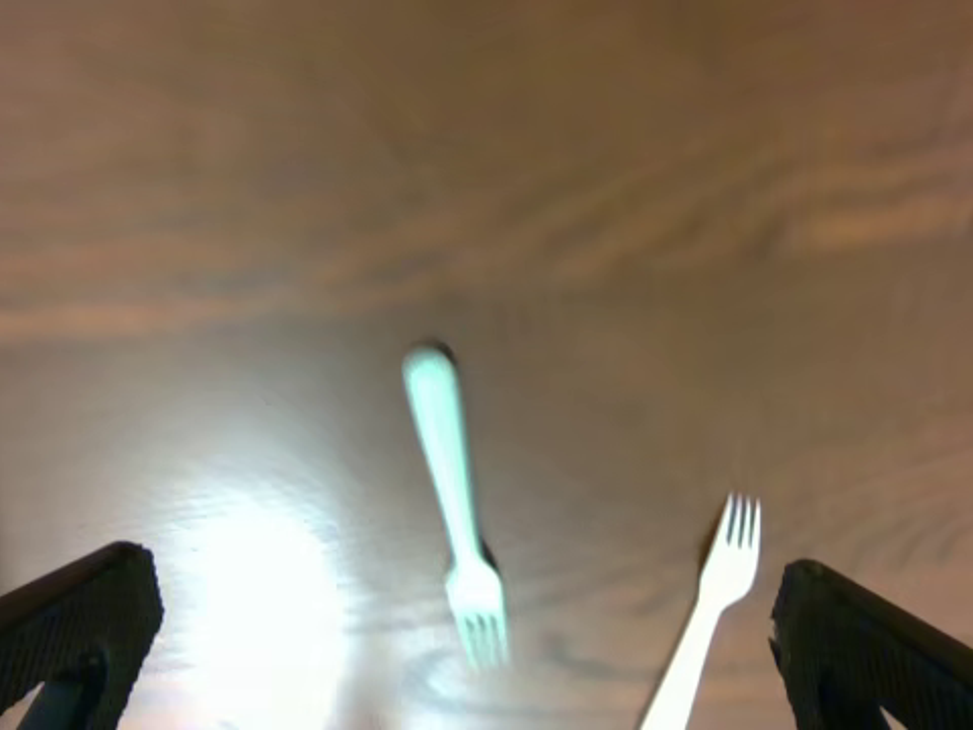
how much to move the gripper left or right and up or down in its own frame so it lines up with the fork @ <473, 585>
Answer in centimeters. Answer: 0.5 cm right; 16.8 cm down.
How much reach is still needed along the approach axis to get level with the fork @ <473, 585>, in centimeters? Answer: 18.3 cm.
